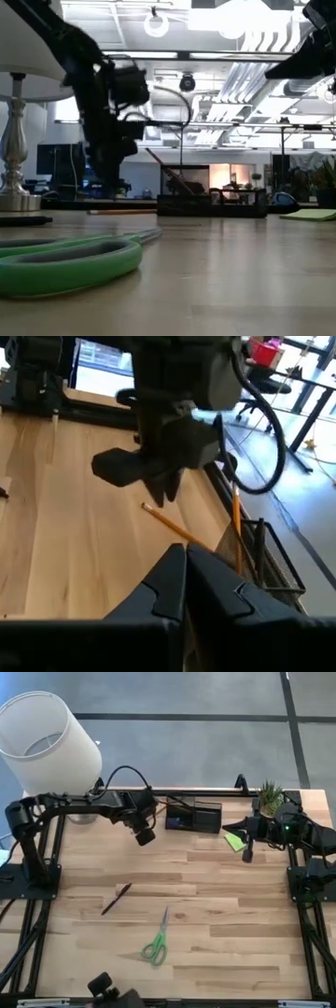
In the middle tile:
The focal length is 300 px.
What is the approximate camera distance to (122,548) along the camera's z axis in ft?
1.348

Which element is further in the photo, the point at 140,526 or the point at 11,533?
the point at 140,526

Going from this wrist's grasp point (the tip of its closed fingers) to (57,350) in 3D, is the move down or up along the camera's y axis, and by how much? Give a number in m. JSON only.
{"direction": "up", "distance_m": 0.301}

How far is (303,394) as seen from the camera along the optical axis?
373.7cm

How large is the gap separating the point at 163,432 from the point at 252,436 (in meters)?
3.126

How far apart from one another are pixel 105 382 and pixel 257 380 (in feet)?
5.055

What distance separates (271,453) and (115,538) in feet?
9.501

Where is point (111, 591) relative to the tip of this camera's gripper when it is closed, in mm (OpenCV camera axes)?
(-74, 84, 246)

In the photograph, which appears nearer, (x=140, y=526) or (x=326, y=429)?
(x=140, y=526)

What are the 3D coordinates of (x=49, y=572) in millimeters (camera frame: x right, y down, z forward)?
(-137, 80, 349)

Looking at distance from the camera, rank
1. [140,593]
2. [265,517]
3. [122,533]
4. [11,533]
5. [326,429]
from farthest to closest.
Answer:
1. [326,429]
2. [265,517]
3. [122,533]
4. [11,533]
5. [140,593]

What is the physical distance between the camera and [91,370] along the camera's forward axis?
323.7cm

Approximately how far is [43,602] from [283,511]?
86.17 inches

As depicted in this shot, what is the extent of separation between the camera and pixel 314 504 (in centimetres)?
249.4

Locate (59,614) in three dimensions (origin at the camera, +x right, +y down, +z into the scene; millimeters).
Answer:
(-114, 116, 314)

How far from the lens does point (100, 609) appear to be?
1.091ft

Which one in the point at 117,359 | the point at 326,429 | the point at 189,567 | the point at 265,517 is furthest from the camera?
the point at 326,429

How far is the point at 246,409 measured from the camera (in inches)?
139.63

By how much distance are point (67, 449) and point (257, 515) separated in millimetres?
1772

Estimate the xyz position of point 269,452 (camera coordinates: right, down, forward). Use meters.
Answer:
(1.002, -0.513, 3.051)

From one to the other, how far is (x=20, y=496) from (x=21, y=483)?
0.032 meters

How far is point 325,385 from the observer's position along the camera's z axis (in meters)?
2.433

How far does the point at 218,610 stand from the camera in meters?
0.068

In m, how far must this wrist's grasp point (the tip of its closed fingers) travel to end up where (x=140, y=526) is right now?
0.349

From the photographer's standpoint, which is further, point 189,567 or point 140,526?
point 140,526

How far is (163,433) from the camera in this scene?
337 millimetres

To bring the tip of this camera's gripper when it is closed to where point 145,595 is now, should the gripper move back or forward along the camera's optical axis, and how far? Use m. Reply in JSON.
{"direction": "back", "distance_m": 0.042}
